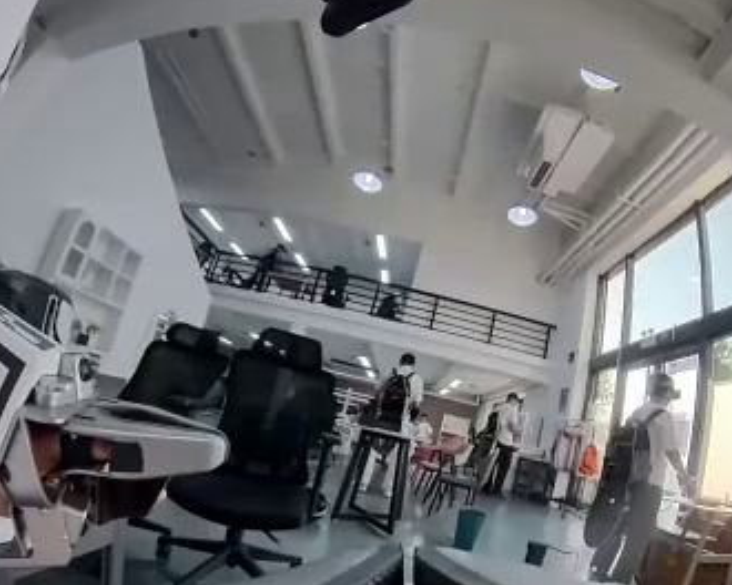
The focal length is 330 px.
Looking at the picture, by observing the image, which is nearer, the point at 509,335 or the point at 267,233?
the point at 509,335

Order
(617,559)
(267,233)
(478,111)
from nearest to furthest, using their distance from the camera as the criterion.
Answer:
1. (617,559)
2. (478,111)
3. (267,233)

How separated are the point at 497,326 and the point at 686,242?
3.916 meters

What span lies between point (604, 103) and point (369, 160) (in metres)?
4.835

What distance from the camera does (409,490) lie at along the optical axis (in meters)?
3.807

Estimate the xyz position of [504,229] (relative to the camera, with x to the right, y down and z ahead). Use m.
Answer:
(3.097, -1.536, 7.387)

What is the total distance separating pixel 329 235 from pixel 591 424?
696.1 centimetres

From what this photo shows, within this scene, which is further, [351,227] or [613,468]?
[351,227]

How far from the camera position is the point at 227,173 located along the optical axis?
27.517 ft

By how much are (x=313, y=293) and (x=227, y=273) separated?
2.351 meters

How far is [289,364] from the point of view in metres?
1.694

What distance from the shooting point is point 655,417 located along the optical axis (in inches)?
66.05

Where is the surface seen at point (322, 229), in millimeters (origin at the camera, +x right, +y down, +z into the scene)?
(-1039, -1530, 8287)

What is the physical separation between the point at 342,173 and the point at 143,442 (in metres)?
8.402

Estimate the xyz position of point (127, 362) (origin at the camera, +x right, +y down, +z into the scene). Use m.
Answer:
(-2.930, 0.702, 3.664)

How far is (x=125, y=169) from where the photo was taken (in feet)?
10.833

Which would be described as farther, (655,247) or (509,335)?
(509,335)

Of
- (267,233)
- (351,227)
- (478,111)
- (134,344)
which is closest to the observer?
(134,344)

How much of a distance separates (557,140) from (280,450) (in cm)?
541.1

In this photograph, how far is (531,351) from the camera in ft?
21.367

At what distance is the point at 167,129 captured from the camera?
7.778 metres

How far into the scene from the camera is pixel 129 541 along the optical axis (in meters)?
1.164

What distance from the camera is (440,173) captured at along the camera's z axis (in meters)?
7.354
